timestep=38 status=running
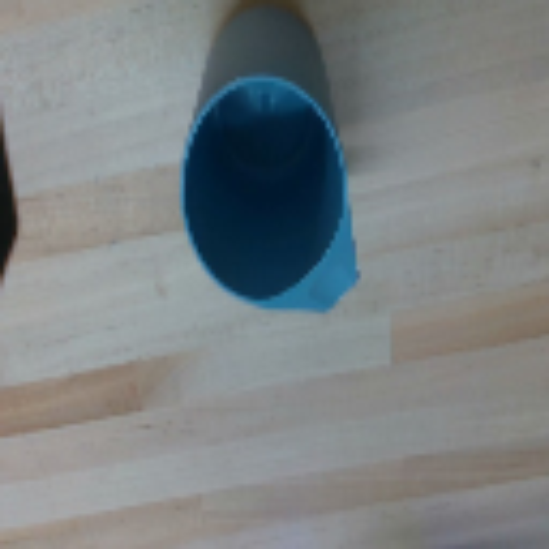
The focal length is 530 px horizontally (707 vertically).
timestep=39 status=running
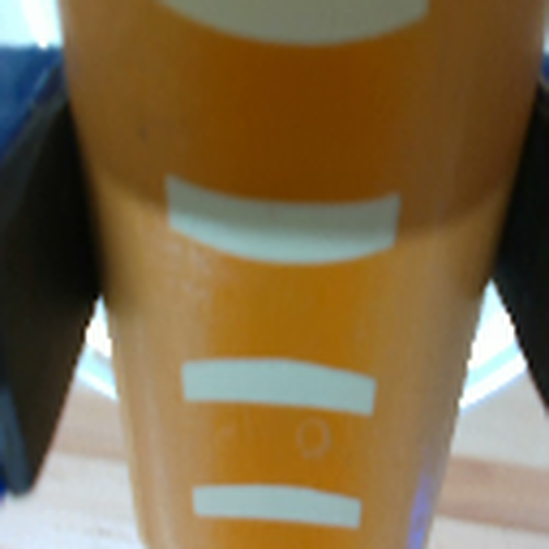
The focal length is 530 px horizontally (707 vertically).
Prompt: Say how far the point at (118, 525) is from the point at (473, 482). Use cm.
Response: approximately 17.0 centimetres

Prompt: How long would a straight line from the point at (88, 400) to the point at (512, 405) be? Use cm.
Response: approximately 17.7 centimetres

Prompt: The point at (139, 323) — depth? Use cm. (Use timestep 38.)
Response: approximately 37.7 centimetres

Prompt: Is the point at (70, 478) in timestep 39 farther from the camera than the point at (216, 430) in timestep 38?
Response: no

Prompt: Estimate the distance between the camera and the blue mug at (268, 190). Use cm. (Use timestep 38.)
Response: approximately 33.7 centimetres

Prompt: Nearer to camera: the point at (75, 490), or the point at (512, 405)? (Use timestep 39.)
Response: the point at (512, 405)

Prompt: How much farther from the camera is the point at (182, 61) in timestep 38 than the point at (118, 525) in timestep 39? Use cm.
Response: 4.5 centimetres

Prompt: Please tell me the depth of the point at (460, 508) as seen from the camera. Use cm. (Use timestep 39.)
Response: approximately 24.5 centimetres

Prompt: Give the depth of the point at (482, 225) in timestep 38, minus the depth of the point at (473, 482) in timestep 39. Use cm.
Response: 12.3 centimetres

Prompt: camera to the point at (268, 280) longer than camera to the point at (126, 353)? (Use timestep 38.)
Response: no

